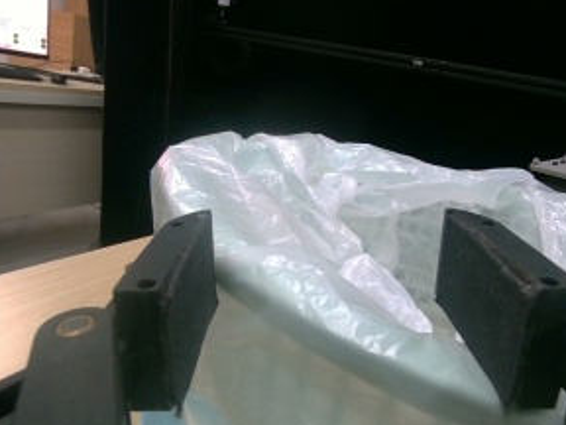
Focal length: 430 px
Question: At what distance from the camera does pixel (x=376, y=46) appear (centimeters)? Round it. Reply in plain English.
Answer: In camera coordinates, pixel (x=376, y=46) has a depth of 127 cm.

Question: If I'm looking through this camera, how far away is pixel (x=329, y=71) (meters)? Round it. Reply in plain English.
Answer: The distance from the camera to pixel (x=329, y=71) is 1.35 m.

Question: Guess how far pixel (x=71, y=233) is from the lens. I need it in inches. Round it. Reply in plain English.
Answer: The depth of pixel (x=71, y=233) is 76 in.

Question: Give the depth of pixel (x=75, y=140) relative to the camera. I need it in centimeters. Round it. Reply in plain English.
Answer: Pixel (x=75, y=140) appears at a camera distance of 159 cm.

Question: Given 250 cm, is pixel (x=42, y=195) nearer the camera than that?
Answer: Yes.

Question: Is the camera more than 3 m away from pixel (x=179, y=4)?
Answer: No.

